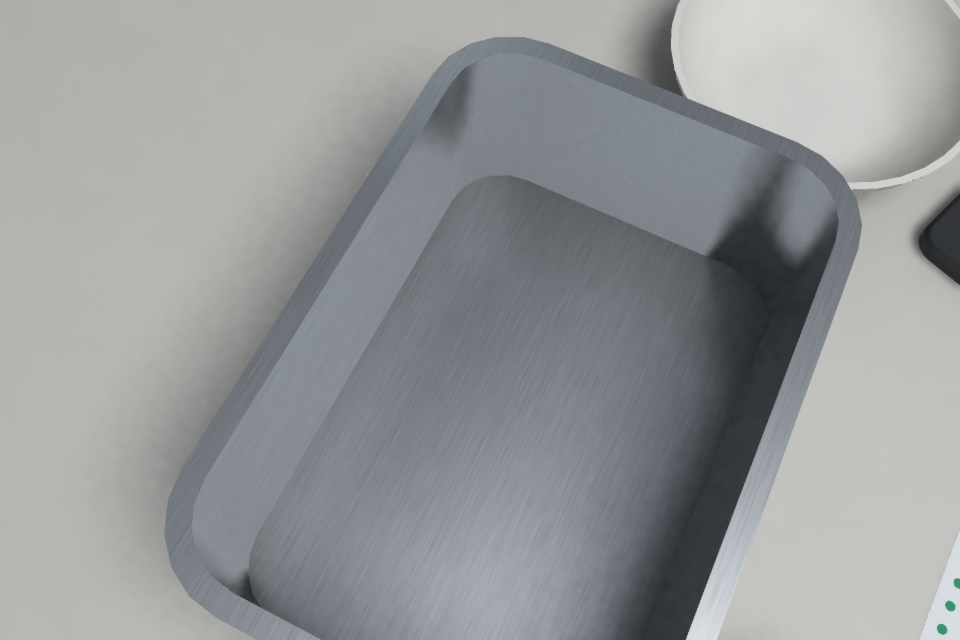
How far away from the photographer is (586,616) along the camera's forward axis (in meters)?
0.318

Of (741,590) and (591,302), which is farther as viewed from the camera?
(591,302)

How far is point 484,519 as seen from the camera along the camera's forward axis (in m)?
0.330

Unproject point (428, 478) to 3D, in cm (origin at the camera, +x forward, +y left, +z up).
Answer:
(33.6, 1.8, -5.7)

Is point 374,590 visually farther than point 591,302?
No

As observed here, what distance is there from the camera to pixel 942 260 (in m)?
0.373

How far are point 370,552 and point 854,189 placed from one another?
223 mm

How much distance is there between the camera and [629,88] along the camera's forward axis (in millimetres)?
315

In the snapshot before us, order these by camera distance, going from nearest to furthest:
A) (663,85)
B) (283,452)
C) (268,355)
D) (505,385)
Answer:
(268,355) < (283,452) < (505,385) < (663,85)

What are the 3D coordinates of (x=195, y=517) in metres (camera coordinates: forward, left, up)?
(0.256, 0.077, -0.054)

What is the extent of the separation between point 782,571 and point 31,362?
0.934 feet

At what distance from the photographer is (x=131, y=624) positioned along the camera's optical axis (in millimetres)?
316

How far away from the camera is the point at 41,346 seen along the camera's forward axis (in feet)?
1.168

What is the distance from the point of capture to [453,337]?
0.358 metres

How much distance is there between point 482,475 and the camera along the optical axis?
33.7 cm

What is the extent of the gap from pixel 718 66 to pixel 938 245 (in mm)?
118

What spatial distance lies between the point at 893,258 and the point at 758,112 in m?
0.083
